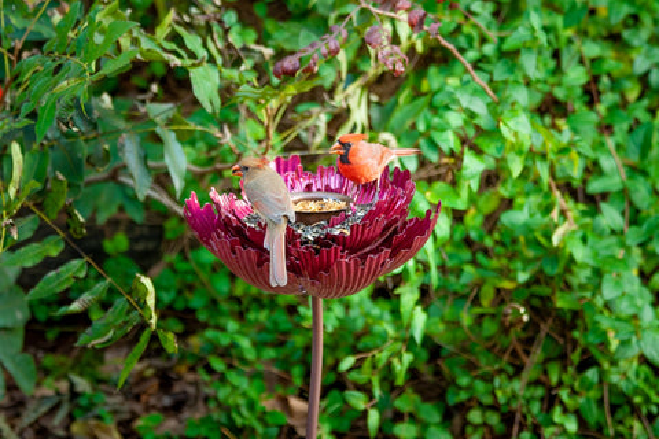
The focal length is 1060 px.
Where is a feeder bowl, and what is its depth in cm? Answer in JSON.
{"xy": [323, 209], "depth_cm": 154.8}
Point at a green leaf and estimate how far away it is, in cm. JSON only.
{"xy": [173, 158], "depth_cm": 184.0}
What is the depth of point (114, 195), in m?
2.513
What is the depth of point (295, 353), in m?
2.610
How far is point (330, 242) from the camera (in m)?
1.487
